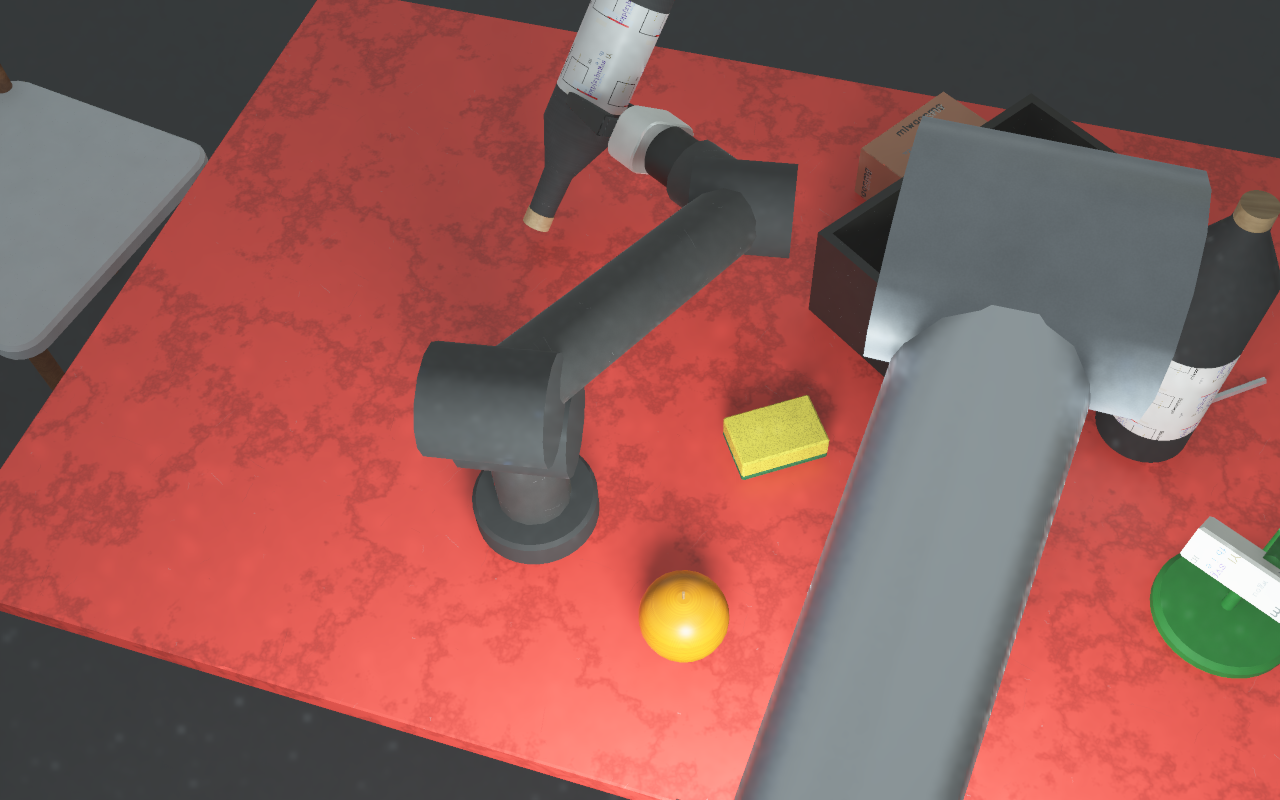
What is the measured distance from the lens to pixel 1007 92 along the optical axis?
8.586 ft

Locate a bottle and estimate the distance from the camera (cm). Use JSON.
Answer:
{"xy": [601, 82], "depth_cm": 126.1}

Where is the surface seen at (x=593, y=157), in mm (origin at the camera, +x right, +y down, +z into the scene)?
(-48, -252, 1318)

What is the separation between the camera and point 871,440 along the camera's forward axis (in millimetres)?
519

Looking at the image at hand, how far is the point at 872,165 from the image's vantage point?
1.359 metres

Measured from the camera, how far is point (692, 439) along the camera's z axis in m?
1.239

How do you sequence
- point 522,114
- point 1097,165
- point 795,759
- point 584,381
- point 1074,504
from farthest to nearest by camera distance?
point 522,114 > point 1074,504 > point 584,381 > point 1097,165 > point 795,759

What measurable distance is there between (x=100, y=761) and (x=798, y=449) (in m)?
1.279

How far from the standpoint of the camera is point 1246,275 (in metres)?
0.999

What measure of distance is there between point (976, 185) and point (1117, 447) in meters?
0.786

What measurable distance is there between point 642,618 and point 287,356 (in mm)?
493

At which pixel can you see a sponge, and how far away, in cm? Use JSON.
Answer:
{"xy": [775, 437], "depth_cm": 120.2}

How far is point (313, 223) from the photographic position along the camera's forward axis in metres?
1.415

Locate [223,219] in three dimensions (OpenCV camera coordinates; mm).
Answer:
(-468, -203, 1423)

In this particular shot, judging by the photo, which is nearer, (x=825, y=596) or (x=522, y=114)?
(x=825, y=596)

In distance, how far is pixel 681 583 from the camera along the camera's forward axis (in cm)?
107.5

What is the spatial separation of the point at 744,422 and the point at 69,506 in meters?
0.655

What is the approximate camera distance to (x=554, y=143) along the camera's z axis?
4.273ft

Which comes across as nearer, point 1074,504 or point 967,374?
point 967,374
